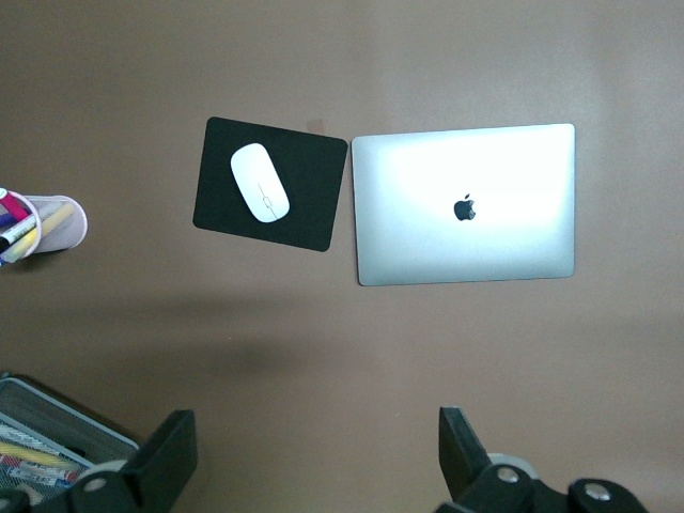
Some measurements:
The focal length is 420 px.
1. Is the point at (616, 63) out past 1000 mm from the camera? Yes or no?
no
2. Can you tell if the point at (560, 76) is more than 300 mm away from the camera? Yes or no?
yes
3. Depth of the point at (22, 223) from the viewer (millimetres)?
approximately 536 mm
4. what depth is the point at (414, 188) at
Report lengths in millimetres.
approximately 580 mm
